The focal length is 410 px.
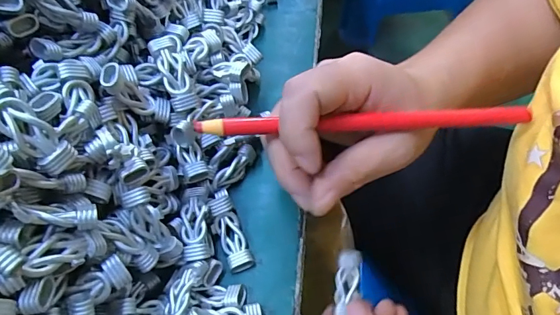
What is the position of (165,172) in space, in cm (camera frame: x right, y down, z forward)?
(-6.8, 0.9, 24.4)

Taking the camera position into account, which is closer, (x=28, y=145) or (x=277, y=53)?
(x=28, y=145)

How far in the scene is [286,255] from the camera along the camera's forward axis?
0.814ft

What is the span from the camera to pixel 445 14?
1.14 meters

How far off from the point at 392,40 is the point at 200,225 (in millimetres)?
1100

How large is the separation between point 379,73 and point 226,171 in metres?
0.11

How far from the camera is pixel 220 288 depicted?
23.8 cm

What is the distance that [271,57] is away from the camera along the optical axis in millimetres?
326

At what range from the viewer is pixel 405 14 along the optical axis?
3.712 ft

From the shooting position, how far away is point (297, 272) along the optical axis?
0.798 feet

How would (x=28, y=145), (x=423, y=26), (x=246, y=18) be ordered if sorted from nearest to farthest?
1. (x=28, y=145)
2. (x=246, y=18)
3. (x=423, y=26)

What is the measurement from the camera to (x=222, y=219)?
251 millimetres

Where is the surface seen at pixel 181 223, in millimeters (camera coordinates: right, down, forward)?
(-58, 39, 240)

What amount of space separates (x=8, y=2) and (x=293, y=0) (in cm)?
21.9

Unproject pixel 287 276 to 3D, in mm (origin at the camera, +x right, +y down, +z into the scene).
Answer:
(4, 70, 242)

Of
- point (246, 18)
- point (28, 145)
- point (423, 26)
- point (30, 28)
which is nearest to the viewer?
point (28, 145)

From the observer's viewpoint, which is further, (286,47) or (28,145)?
(286,47)

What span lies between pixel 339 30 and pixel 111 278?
3.830 ft

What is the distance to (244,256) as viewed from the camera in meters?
0.24

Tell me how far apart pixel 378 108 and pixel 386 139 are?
17mm

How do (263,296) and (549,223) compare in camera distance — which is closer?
(549,223)

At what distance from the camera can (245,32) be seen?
336 millimetres

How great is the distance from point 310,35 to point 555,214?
220 millimetres
